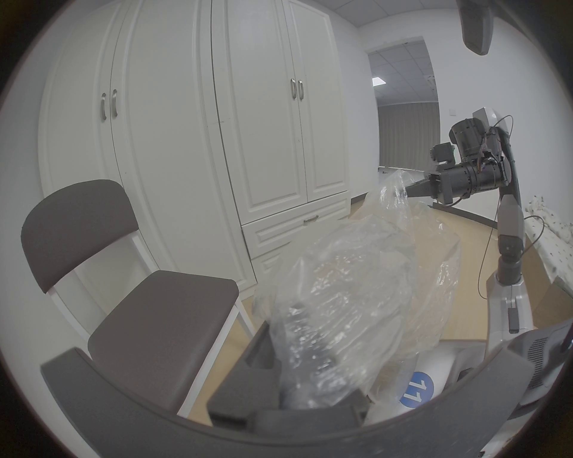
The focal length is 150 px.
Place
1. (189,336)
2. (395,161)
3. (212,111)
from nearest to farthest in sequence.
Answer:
1. (189,336)
2. (212,111)
3. (395,161)

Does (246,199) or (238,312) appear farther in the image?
(246,199)

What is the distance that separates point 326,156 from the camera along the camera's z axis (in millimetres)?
839

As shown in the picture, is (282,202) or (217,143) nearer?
(217,143)

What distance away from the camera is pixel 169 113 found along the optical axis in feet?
1.241

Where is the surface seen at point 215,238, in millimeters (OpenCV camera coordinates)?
(-305, 40, 635)

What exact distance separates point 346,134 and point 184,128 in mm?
916

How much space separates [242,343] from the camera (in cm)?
59.3

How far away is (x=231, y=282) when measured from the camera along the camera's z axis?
0.377 metres

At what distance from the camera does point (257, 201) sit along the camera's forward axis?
0.694 m

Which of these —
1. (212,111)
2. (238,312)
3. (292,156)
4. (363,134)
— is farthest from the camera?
(363,134)

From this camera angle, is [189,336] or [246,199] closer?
[189,336]

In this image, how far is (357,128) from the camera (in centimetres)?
170.8

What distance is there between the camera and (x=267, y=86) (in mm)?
528

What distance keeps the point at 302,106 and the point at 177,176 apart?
26.11 inches

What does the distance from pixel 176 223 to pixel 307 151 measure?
706mm

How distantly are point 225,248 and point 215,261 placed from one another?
0.078 meters

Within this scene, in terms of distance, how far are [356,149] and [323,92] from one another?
54.20 inches

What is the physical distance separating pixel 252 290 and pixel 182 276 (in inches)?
19.56

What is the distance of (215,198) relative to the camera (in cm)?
58.3

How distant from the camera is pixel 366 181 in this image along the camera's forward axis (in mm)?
2129

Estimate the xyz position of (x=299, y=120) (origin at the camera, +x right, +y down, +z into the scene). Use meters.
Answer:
(0.067, -0.543, 0.672)

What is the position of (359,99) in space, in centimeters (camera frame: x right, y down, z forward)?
(99.2, -176.0, 158.5)
